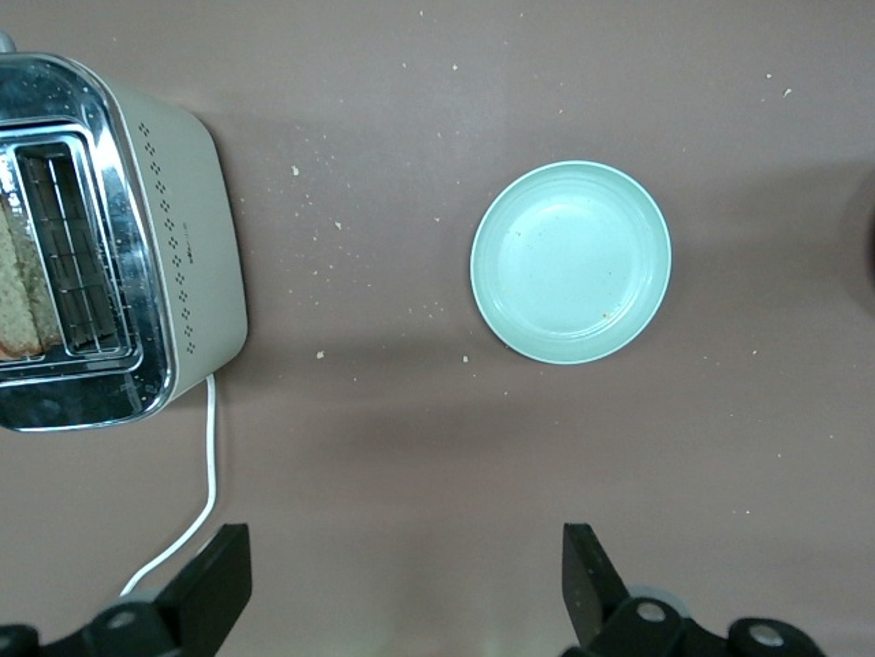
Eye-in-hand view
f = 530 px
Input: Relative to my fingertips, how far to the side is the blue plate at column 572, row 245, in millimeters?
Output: Roughly 140 mm to the right.
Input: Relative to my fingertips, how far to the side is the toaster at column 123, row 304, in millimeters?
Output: Roughly 205 mm to the left.
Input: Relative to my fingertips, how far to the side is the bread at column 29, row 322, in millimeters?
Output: Roughly 264 mm to the left.
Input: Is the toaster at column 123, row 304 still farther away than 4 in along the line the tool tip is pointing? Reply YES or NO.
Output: YES
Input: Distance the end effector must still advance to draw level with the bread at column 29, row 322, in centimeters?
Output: 18.9 cm or so.
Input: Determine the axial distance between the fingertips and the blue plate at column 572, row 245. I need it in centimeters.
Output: 37.7 cm or so.
